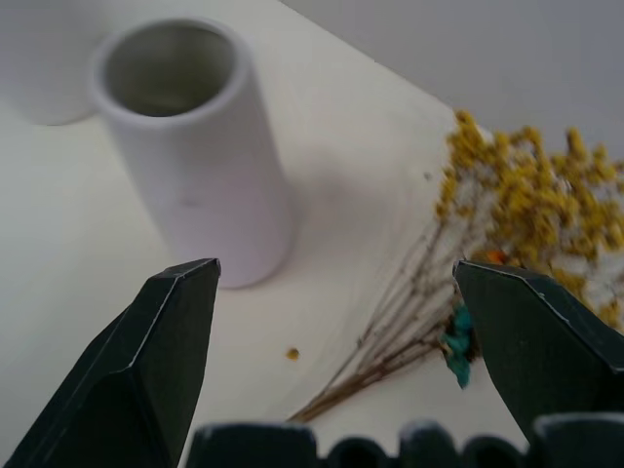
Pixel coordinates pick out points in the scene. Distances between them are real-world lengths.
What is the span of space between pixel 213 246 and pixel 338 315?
92 mm

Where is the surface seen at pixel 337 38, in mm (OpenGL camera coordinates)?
(29, 185, -363)

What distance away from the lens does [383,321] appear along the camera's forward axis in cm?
24.5

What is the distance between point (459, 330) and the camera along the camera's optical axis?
9.35 inches

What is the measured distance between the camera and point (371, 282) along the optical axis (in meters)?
0.256

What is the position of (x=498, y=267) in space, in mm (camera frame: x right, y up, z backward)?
(45, -8, -90)

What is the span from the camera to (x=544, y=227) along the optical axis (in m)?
0.225

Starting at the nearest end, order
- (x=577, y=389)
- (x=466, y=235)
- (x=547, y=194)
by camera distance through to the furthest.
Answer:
1. (x=577, y=389)
2. (x=547, y=194)
3. (x=466, y=235)

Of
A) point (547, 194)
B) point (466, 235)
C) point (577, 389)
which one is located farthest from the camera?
point (466, 235)

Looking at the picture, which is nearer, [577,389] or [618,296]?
[577,389]

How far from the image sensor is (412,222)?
27.7 cm

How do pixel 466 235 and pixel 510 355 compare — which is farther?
pixel 466 235

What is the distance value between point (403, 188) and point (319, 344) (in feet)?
0.435

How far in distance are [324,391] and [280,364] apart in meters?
0.030

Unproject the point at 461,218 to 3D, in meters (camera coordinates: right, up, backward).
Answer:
(0.111, 0.010, -0.275)

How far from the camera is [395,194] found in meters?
0.288

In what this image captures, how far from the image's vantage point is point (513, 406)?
0.258ft

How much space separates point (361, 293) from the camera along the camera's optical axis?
253 millimetres

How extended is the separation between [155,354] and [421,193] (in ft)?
0.838

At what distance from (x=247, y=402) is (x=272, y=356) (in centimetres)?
2.9

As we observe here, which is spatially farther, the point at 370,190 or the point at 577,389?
the point at 370,190

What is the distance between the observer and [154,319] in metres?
0.066
